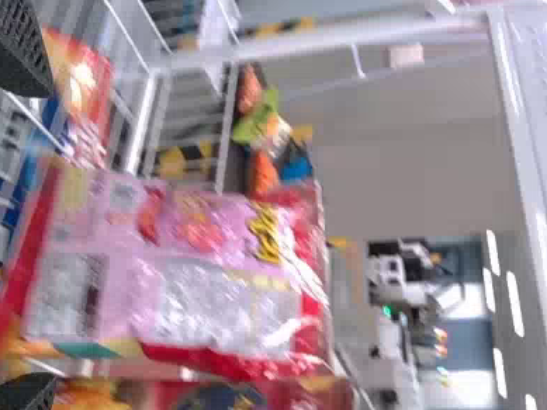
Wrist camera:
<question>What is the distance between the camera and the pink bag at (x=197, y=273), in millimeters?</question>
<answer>371mm.</answer>
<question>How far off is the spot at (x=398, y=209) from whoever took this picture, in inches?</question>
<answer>91.3in.</answer>
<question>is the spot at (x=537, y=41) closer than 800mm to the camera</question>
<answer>Yep.</answer>
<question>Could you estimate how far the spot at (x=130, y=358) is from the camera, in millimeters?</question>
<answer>358mm.</answer>
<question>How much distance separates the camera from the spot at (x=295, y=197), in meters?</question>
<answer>0.461m.</answer>
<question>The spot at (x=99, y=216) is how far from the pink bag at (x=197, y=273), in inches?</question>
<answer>3.0in.</answer>
